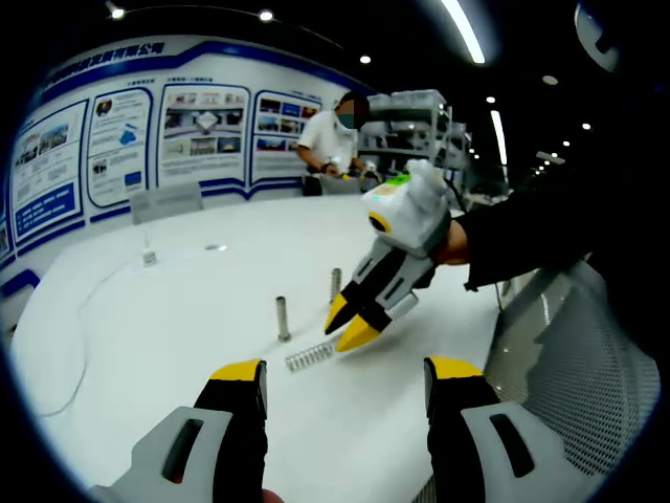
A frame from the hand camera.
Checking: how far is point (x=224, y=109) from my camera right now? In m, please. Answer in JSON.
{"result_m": 1.64}
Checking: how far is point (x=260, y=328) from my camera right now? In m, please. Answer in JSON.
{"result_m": 0.27}
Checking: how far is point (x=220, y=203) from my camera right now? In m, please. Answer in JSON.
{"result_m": 2.05}
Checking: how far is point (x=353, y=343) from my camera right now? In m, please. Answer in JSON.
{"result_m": 0.21}
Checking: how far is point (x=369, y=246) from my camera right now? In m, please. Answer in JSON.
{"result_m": 0.59}
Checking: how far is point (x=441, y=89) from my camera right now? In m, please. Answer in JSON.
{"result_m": 2.99}
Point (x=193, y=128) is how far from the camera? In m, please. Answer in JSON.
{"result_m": 1.50}
